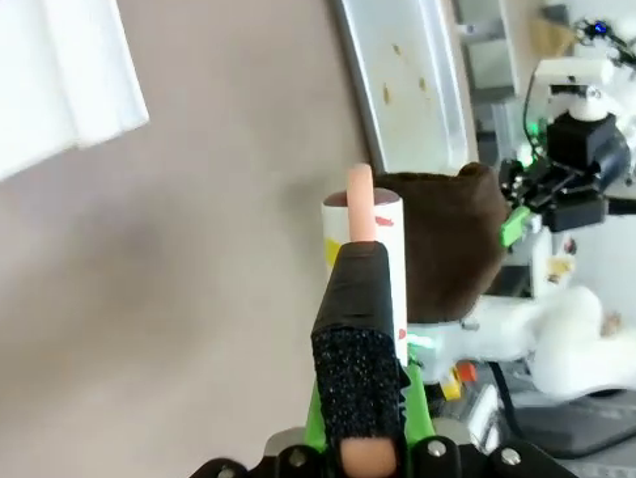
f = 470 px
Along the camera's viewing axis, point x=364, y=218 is 16.6cm out.
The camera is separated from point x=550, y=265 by 223.7cm.
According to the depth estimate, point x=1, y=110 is 22.2cm from the camera.
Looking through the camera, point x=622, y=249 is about 331.9cm away.
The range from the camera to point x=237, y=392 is 41.8cm.
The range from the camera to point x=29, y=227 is 26.9cm.
